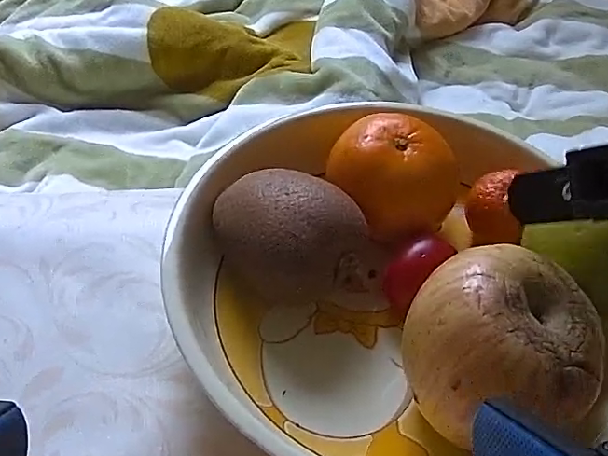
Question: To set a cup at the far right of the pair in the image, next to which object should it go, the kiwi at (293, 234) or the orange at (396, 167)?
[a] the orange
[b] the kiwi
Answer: [a]

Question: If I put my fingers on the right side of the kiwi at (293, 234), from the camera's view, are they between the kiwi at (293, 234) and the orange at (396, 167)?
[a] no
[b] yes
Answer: [b]

